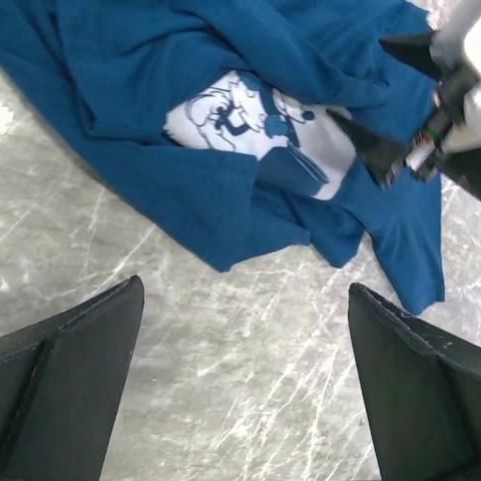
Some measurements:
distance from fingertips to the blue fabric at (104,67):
15.4cm
